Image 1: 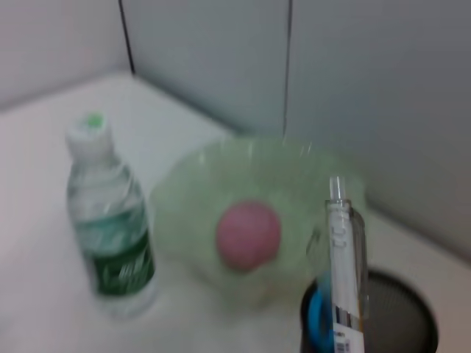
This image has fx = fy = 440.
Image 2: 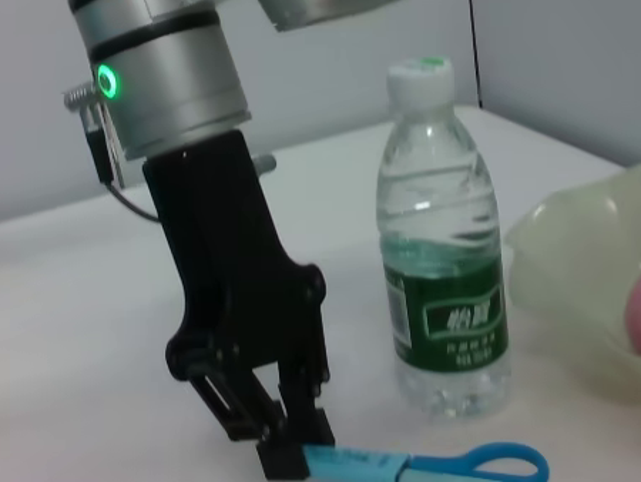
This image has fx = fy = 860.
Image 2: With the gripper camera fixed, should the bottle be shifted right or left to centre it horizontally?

left

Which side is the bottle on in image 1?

left

